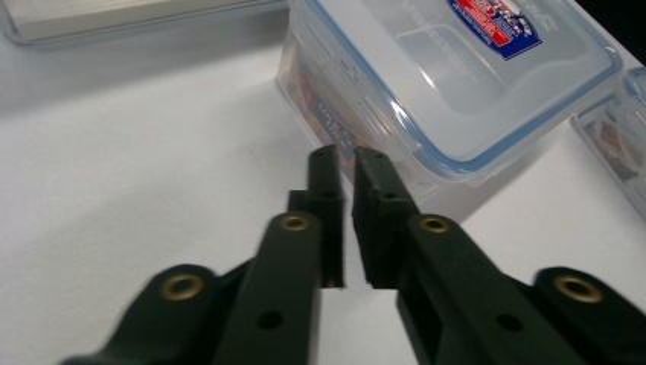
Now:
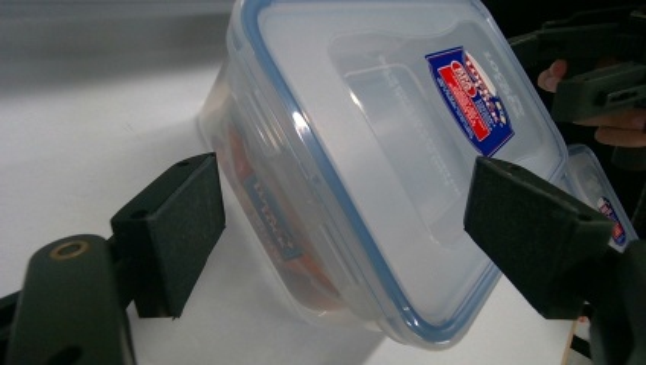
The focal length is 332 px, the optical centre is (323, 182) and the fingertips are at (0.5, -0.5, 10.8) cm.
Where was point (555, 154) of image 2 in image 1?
[604, 60]
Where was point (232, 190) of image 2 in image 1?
[305, 121]
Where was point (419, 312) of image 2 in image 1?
[445, 157]
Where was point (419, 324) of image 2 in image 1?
[444, 159]
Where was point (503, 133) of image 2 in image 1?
[528, 41]
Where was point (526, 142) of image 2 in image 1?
[559, 49]
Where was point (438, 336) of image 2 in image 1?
[463, 167]
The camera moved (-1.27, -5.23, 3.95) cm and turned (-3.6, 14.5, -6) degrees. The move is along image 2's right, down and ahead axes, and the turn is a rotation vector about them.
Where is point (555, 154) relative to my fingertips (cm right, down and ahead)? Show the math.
Same point in image 1: (604, 60)
Lens distortion: small
Without the rotation = (604, 60) rotated by (3.6, -14.5, 6) degrees = (497, 79)
Parallax in y = 79 - 154 = -75 px
Pixels from centre = 79 - 182 = -103 px
Depth = (focal length * move down - pixels from centre * move ahead) / parallax = (332 * (-5.23) - (-103) * 3.95) / (-75) = (-1736.36 - (-406.85)) / (-75) = -1329.51 / (-75) = 17.7 cm
Right of the camera = (x - centre x) * depth / focal length = (555 - 323) * 17.7 / 332 = 12.4 cm
Down from the camera = (y - centre y) * depth / focal length = (154 - 182) * 17.7 / 332 = -1.5 cm
Offset = (right, down, depth) - fingertips = (12.4, -1.5, 17.7) - (0.5, -0.5, 10.8) = (11.9, -1.0, 6.9) cm
Would closing now pinch that exact spot? no
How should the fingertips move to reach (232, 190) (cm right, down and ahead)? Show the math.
Same point in image 1: (305, 121)
Lens distortion: small
Without the rotation = (305, 121) rotated by (3.6, -14.5, 6) degrees = (225, 90)
Parallax in y = 90 - 190 = -100 px
Pixels from centre = 90 - 182 = -92 px
Depth = (focal length * move down - pixels from centre * move ahead) / parallax = (332 * (-5.23) - (-92) * 3.95) / (-100) = (-1736.36 - (-363.4)) / (-100) = -1372.96 / (-100) = 13.7 cm
Right of the camera = (x - centre x) * depth / focal length = (232 - 323) * 13.7 / 332 = -3.8 cm
Down from the camera = (y - centre y) * depth / focal length = (190 - 182) * 13.7 / 332 = 0.3 cm
Offset = (right, down, depth) - fingertips = (-3.8, 0.3, 13.7) - (0.5, -0.5, 10.8) = (-4.3, 0.8, 2.9) cm
Would closing now pinch that exact spot? no
